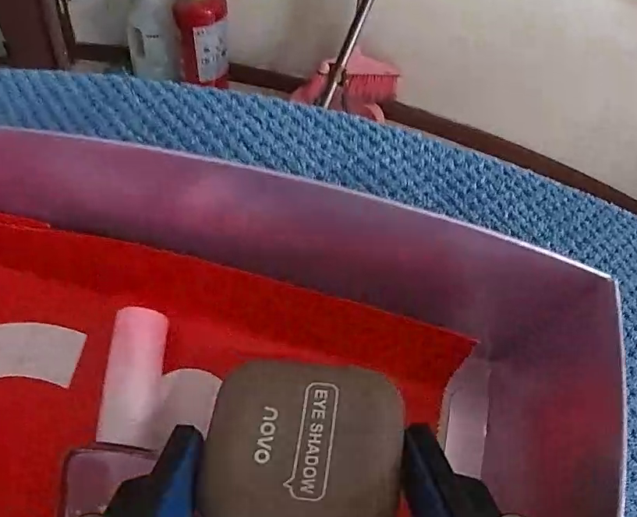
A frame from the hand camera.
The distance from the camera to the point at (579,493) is 0.088 metres.
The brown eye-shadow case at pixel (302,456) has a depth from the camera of 0.102 metres.
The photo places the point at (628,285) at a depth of 0.193 metres.
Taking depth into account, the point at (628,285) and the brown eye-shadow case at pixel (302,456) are 0.180 metres apart.
